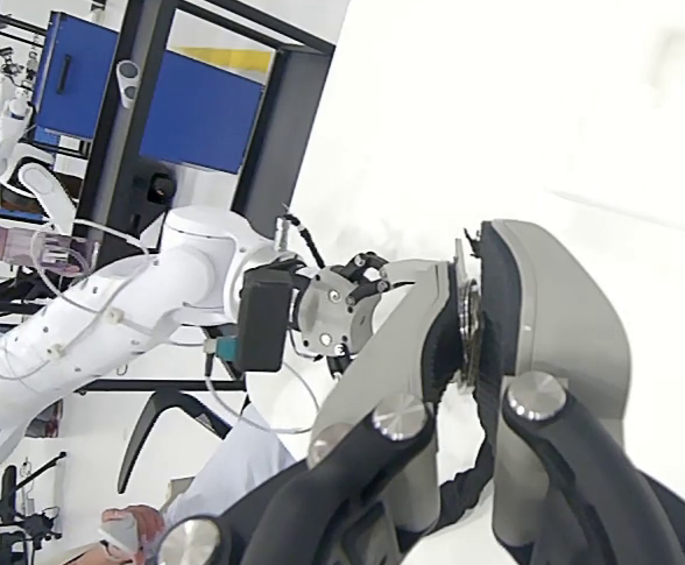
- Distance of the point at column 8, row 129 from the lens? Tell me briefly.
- That's 3031 mm.
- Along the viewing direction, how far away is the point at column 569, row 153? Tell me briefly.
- 362 mm from the camera.
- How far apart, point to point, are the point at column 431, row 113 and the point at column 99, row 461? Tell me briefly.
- Just about 4072 mm.
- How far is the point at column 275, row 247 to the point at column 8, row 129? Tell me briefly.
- They're about 3026 mm apart.
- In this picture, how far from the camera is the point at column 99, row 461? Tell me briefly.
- Its depth is about 4047 mm.
